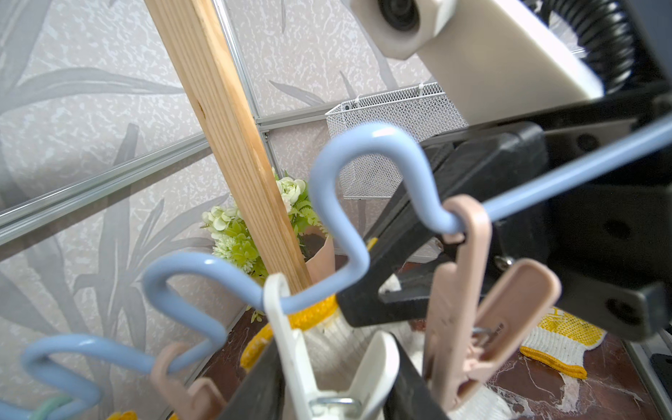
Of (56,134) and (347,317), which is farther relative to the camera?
(56,134)

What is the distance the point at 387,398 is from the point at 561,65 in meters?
0.113

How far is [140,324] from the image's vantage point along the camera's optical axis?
0.438 metres

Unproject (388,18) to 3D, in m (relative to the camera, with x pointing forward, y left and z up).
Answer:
(0.091, -0.020, 0.067)

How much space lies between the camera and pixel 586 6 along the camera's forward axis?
78 millimetres

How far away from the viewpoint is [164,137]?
1.548ft

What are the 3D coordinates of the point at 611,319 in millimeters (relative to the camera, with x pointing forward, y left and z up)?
(80, -89, -33)

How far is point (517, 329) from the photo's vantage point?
74 mm

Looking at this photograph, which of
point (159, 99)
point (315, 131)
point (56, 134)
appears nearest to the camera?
point (56, 134)

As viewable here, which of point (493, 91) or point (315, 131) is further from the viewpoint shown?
point (315, 131)

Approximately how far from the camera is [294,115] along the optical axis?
597 mm

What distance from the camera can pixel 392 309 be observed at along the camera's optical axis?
0.093 m

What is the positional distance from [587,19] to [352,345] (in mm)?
132

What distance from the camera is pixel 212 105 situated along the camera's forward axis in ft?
0.628

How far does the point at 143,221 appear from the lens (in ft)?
1.451

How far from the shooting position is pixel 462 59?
95mm

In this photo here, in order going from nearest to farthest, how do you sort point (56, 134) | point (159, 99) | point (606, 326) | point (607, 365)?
1. point (606, 326)
2. point (56, 134)
3. point (607, 365)
4. point (159, 99)

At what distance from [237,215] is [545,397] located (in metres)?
0.504

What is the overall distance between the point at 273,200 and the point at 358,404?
0.595 ft

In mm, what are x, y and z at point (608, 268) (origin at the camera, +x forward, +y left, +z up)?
(80, -89, -18)

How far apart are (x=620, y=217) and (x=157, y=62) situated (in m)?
0.634

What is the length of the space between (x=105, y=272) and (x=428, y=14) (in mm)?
539

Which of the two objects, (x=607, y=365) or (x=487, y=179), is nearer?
(x=487, y=179)
